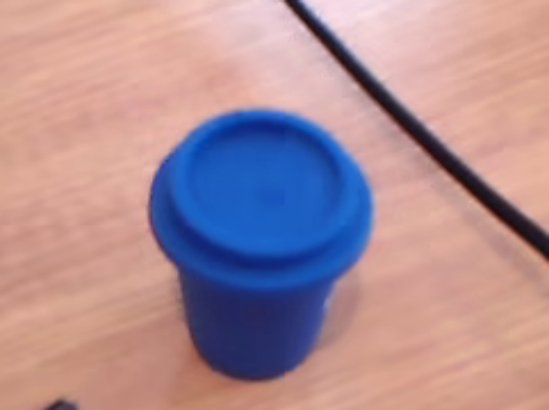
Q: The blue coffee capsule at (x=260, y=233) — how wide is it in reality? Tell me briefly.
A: To grasp the blue coffee capsule at (x=260, y=233), the gripper must open about 1.3 inches.
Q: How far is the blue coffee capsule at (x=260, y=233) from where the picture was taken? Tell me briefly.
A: Along the camera's viewing axis, the blue coffee capsule at (x=260, y=233) is 6.1 inches out.
